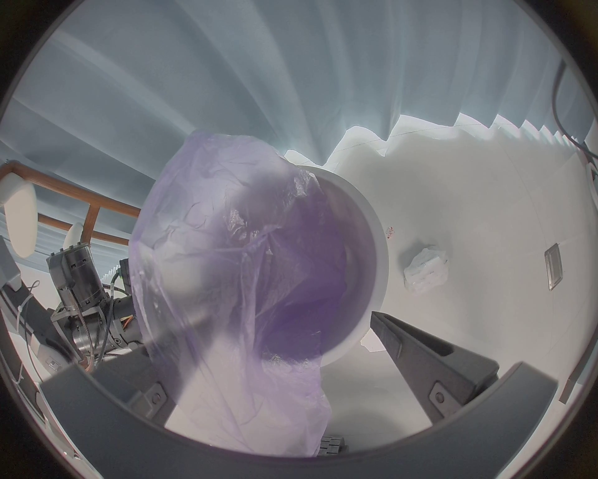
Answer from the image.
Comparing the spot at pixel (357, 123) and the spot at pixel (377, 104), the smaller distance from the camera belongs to the spot at pixel (377, 104).
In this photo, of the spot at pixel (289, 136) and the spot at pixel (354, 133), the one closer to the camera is the spot at pixel (289, 136).
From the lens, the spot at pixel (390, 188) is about 364 mm away.
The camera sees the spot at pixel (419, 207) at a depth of 319 mm.
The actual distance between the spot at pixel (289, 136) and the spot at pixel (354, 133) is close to 219 mm.
